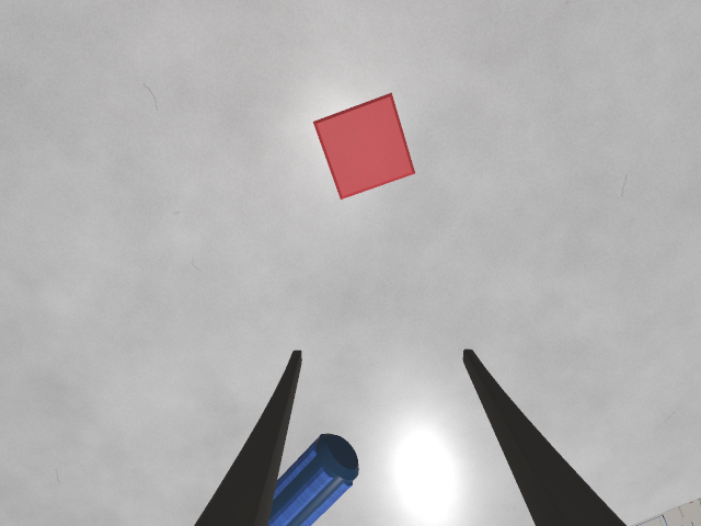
Which of the two, the surface at 422,150 or the cube located at 365,146, is further from the camera? Reply in plain English.
The surface at 422,150.
When you look at this photo, can you tell me which of the two, the surface at 164,255 or the surface at 486,486, is positioned farther away from the camera that took it? Reply in plain English.
The surface at 486,486 is further away.
The surface at 152,438 and the surface at 275,308: distance? Reply in plain English.
I'd say 91 mm.
What's the camera's distance to the surface at 152,438? Reply in plain English.
Its depth is about 197 mm.
If I drew a straight line from the surface at 164,255 to the cube located at 365,146, how long would it be? Reply in plain English.
Estimated: 96 mm.
What's the camera's distance to the surface at 398,423? Reply in plain English.
Its depth is about 197 mm.
Roughly how far is the surface at 422,150 from the surface at 398,423 in the actual scene? Reply in plain English.
Estimated: 126 mm.
How much distance separates the camera from the surface at 64,333? Reply in plain English.
The camera is 179 mm from the surface at 64,333.
